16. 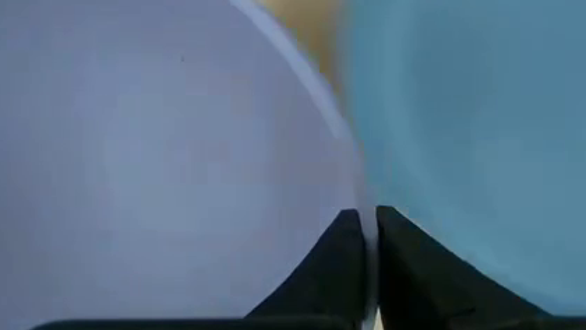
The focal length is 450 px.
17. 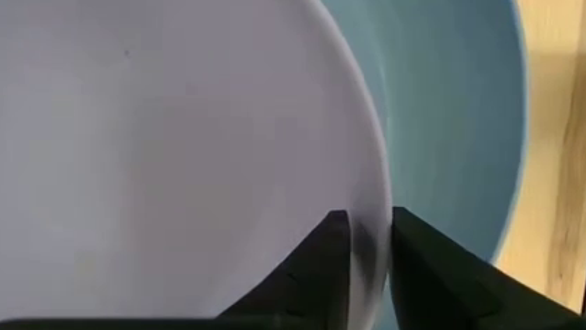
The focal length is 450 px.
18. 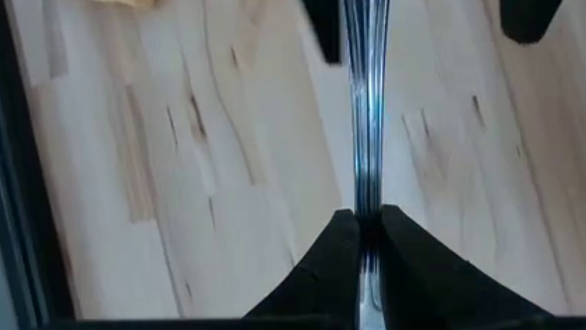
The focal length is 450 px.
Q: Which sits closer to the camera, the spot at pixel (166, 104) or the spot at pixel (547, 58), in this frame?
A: spot at pixel (547, 58)
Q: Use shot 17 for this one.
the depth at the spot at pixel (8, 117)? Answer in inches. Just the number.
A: 5.8
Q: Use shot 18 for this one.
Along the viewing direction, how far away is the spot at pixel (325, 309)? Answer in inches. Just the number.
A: 2.4
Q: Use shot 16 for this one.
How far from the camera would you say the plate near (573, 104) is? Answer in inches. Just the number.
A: 7.1
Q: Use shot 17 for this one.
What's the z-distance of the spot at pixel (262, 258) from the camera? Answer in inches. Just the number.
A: 5.8
